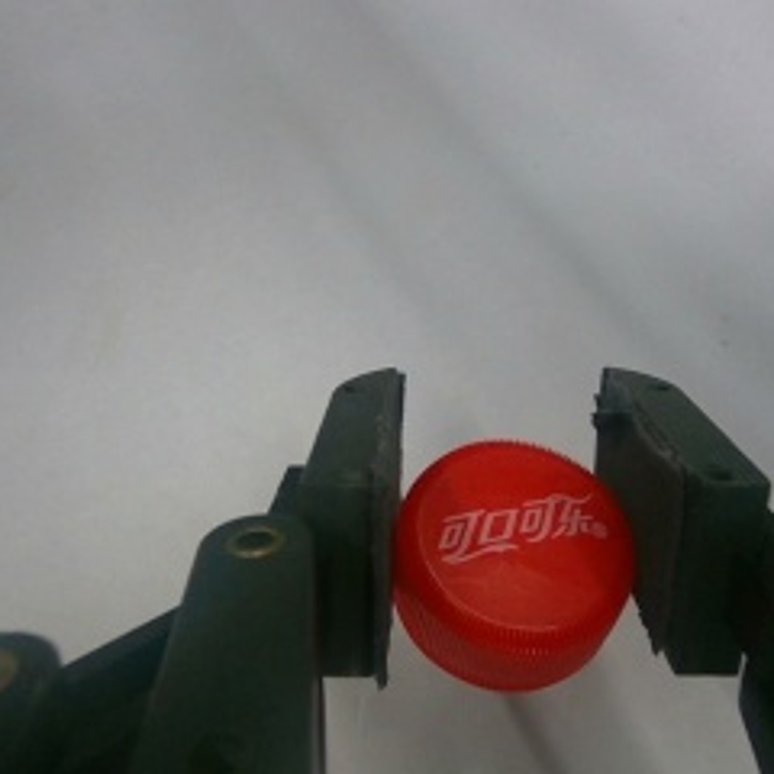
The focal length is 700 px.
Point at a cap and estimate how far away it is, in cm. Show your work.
Position in the image: (514, 565)
Edge pixels: (514, 443), (514, 691)
Apparent size = 691 - 443 = 248 px
Actual size ≈ 2.9 cm
Distance = focal length × actual size / apparent size = 700 × 2.9 / 248 = 8.2 cm
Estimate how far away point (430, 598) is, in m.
0.079
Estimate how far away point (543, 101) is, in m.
0.173
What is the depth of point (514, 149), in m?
0.167
